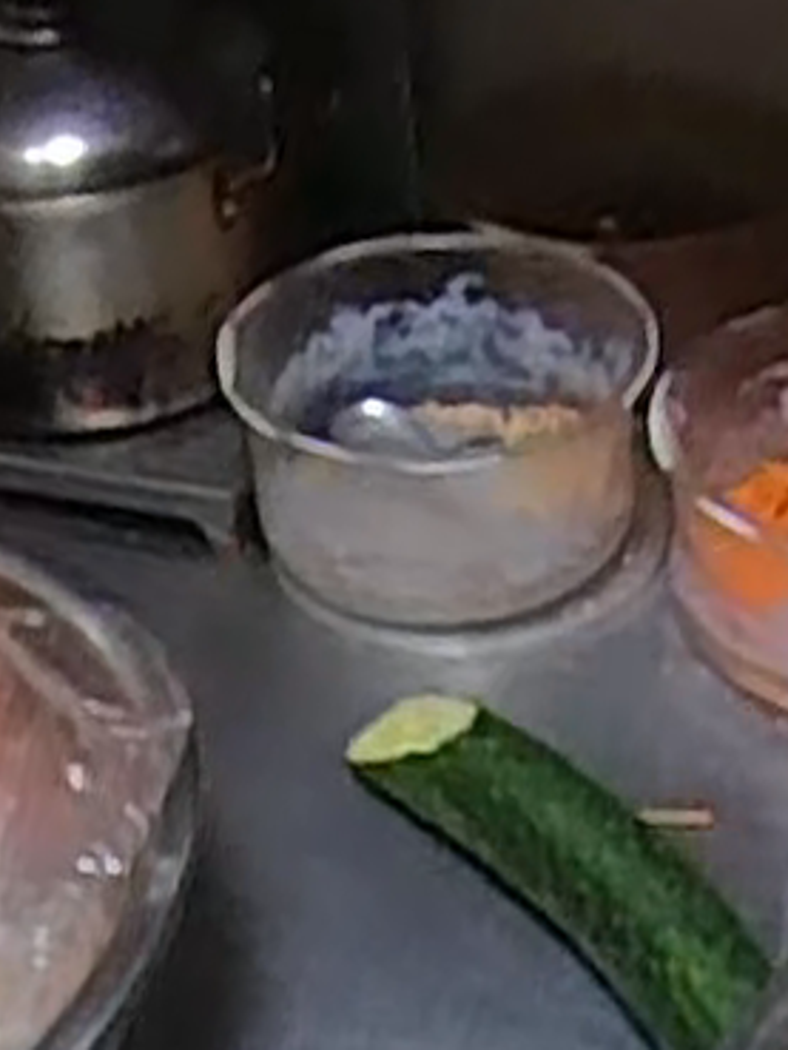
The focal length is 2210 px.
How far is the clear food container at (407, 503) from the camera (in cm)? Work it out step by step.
Edges: (213, 366), (660, 366)
Real size ≈ 18.8 cm
Size in pixels = 660 - 213 = 447 px
Distance from the camera = focal length * real size / size in pixels = 2210 * 18.8 / 447 = 92.9 cm
